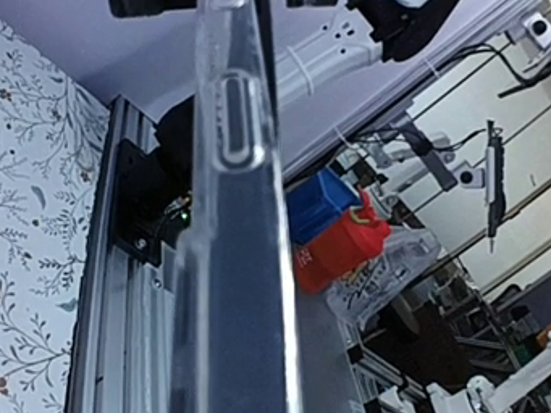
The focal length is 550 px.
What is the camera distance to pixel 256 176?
65 millimetres

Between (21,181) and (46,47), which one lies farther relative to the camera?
(46,47)

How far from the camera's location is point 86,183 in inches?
22.89

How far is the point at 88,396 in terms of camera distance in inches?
15.73

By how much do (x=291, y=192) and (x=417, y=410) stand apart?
1.530 ft

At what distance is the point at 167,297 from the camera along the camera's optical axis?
1.888 ft

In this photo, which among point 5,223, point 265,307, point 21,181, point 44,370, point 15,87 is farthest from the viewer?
point 15,87

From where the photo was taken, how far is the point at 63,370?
0.397m

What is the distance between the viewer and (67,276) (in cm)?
46.6

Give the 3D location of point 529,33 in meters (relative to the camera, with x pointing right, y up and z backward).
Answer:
(0.411, 0.272, -0.793)

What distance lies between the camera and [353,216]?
0.871 meters

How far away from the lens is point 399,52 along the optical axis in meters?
0.575

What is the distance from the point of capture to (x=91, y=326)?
17.88 inches

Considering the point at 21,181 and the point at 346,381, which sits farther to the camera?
the point at 346,381

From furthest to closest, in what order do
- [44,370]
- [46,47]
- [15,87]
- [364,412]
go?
1. [364,412]
2. [46,47]
3. [15,87]
4. [44,370]

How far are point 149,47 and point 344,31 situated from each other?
1.019ft

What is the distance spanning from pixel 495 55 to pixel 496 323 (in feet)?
10.241

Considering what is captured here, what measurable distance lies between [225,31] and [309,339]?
755mm

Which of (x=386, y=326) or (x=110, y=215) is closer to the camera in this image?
(x=110, y=215)

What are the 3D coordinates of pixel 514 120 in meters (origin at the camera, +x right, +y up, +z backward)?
(2.161, 0.750, -4.619)

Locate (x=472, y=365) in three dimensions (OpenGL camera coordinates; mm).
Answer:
(1148, -930, -2993)

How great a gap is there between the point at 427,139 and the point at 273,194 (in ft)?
2.922

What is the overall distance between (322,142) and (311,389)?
1.281 feet
